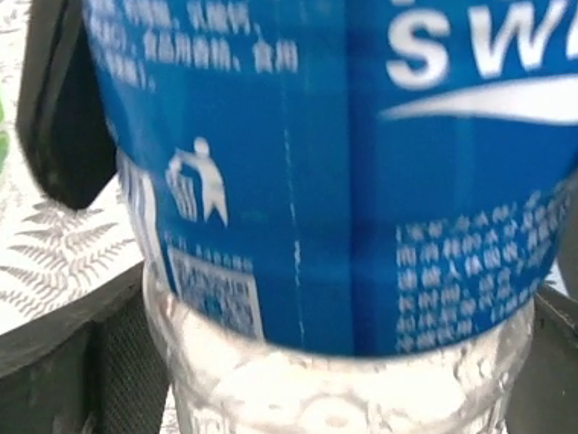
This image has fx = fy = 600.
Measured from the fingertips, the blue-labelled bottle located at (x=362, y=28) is ten centimetres away.
